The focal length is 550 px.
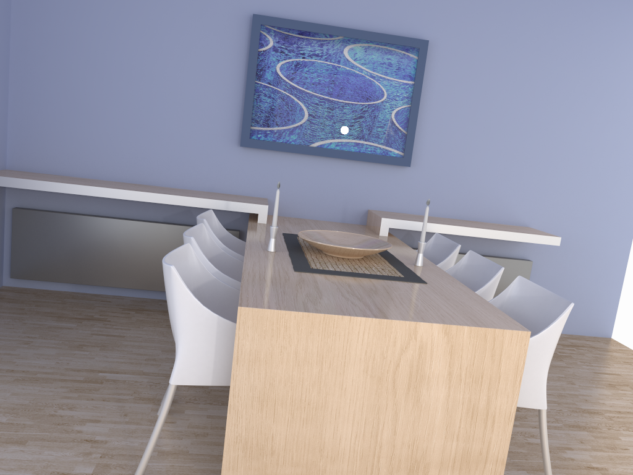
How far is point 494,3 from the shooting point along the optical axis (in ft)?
13.0

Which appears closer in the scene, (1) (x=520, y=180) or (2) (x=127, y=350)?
(2) (x=127, y=350)

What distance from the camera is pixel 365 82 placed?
3.91 meters

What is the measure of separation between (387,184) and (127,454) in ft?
8.77

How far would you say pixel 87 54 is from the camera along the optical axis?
3.75 meters

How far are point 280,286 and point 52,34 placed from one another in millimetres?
2789

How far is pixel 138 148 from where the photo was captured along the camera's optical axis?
12.8 feet

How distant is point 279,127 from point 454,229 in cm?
142

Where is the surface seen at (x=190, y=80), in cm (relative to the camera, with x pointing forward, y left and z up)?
(385, 89, 110)

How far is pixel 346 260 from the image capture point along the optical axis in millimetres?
2724

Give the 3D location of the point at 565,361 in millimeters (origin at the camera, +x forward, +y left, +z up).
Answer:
(3820, -1738, -864)

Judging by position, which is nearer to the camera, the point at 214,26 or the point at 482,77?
the point at 214,26

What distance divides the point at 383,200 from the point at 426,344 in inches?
93.8

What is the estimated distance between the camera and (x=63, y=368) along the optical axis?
277 cm

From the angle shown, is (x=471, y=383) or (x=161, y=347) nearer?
(x=471, y=383)

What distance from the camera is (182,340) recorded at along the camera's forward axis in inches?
76.0

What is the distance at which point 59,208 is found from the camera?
391cm

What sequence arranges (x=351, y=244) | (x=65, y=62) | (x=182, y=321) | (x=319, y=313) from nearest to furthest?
(x=319, y=313), (x=182, y=321), (x=351, y=244), (x=65, y=62)

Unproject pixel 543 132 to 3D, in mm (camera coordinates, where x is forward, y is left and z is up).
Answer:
(4179, -1732, 803)

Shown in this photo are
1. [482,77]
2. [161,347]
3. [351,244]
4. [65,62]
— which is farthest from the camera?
[482,77]

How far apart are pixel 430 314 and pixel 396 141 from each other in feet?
7.50

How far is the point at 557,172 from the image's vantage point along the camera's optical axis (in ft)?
13.9

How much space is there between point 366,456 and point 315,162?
2.52 metres
